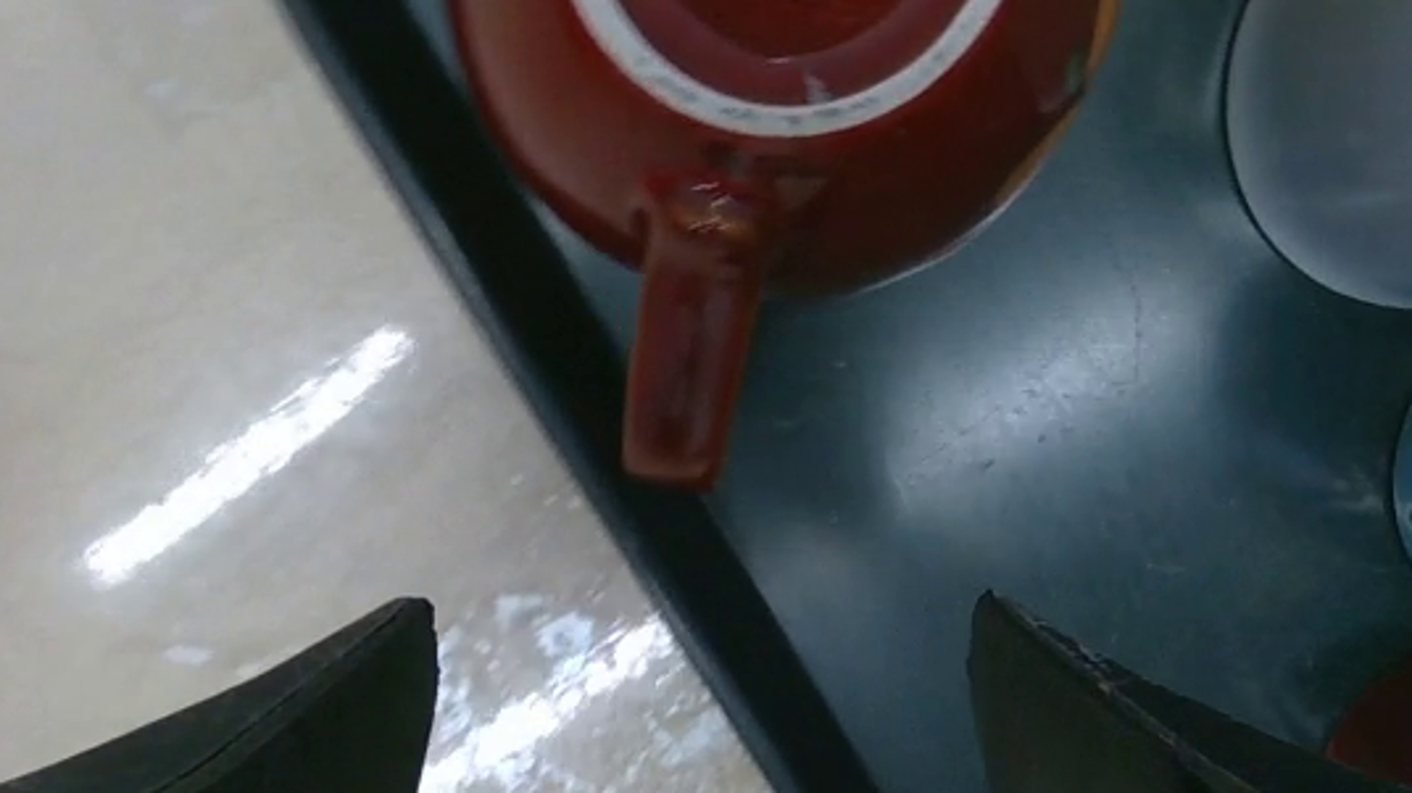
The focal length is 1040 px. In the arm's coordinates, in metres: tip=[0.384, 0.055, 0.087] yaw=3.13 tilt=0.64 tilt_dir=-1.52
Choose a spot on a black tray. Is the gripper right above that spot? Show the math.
Black tray: at (1102, 417)
Spot straight below the gripper: (723, 502)
Offset right in the image ~ 0.079 m
Offset up in the image ~ 0.019 m
Image right, in the arm's axes = (cos(yaw), sin(yaw)) = (cos(3.13), sin(3.13)) = (-1.000, 0.012)
Image up, in the arm's axes = (-sin(yaw), cos(yaw)) = (-0.012, -1.000)
Move = offset right * image right + offset up * image up = 0.079 * (-1.000, 0.012) + 0.019 * (-0.012, -1.000) = (-0.079, -0.018) m
Goal = tip + move = (0.384, 0.055) + (-0.079, -0.018) = (0.305, 0.037) m
Distance to move = sqrt((-0.079)**2 + (-0.018)**2) = 0.081 m
Lined up (within 0.02 m)? 0.081 >= 0.02, so no
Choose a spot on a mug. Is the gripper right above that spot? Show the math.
Mug: at (770, 69)
Spot straight below the gripper: (723, 502)
Offset right in the image ~ 0.009 m
Offset up in the image ~ 0.073 m
Image right, in the arm's axes = (cos(yaw), sin(yaw)) = (cos(3.13), sin(3.13)) = (-1.000, 0.012)
Image up, in the arm's axes = (-sin(yaw), cos(yaw)) = (-0.012, -1.000)
Move = offset right * image right + offset up * image up = 0.009 * (-1.000, 0.012) + 0.073 * (-0.012, -1.000) = (-0.010, -0.073) m
Goal = tip + move = (0.384, 0.055) + (-0.010, -0.073) = (0.374, -0.018) m
Distance to move = sqrt((-0.010)**2 + (-0.073)**2) = 0.074 m
Lined up (within 0.02 m)? 0.074 >= 0.02, so no
